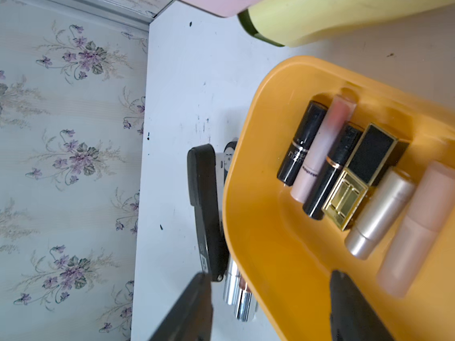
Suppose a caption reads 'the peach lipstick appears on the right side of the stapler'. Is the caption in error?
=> No.
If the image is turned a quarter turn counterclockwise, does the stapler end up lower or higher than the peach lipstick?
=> Lower.
